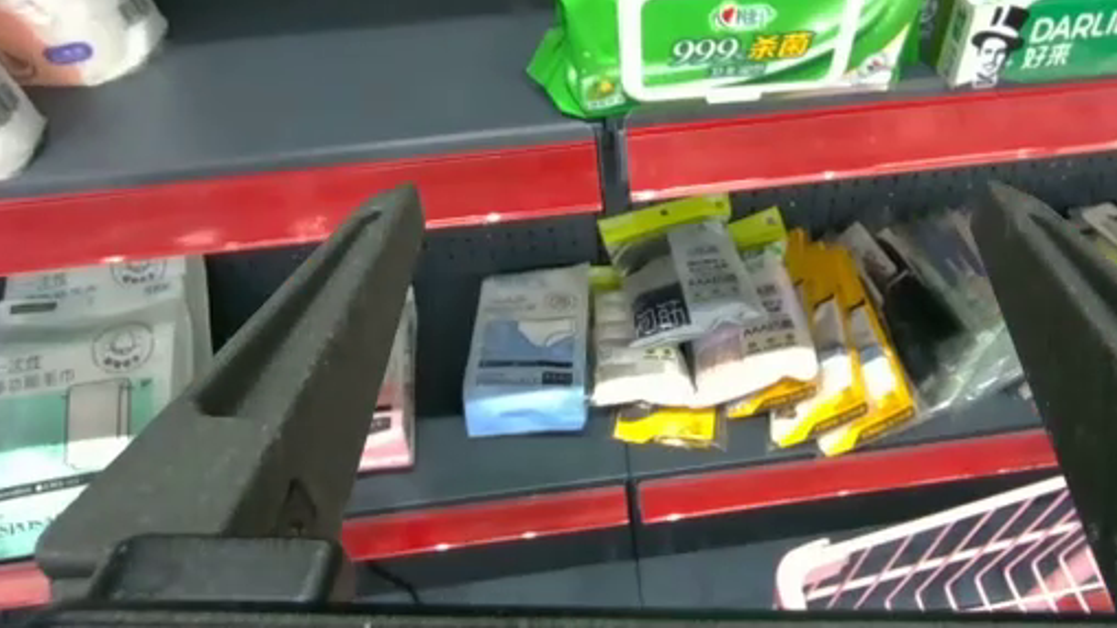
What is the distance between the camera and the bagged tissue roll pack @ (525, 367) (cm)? ~76.0 centimetres.
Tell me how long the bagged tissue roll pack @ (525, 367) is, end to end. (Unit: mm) ~180 millimetres.
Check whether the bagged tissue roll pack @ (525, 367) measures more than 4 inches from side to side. Yep.
